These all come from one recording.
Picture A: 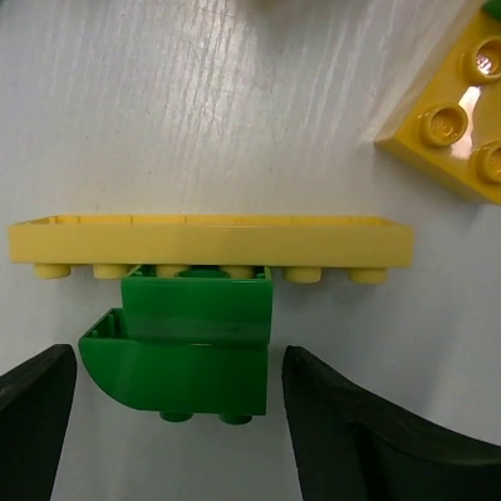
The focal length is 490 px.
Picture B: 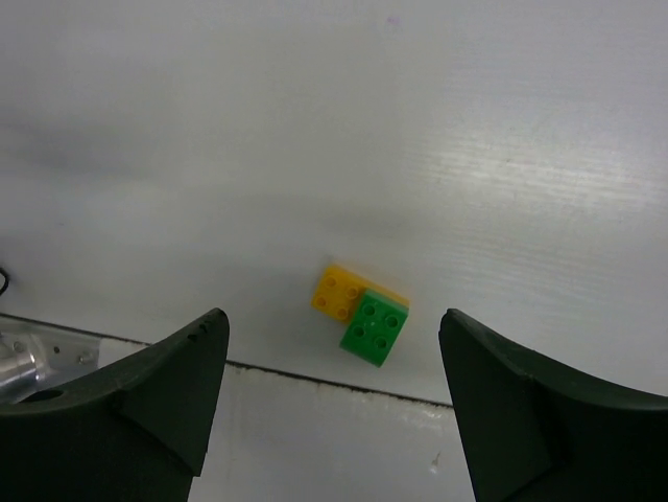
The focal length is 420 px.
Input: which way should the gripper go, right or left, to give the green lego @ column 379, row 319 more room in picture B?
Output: Left.
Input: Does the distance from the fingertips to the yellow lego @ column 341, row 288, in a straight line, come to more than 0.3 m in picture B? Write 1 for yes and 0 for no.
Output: 0
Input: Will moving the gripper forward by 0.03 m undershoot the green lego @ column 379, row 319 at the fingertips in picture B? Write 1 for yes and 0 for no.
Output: 1
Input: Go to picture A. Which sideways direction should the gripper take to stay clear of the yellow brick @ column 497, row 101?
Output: Left.
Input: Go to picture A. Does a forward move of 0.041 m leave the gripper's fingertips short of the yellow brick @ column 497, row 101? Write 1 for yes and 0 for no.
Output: 0
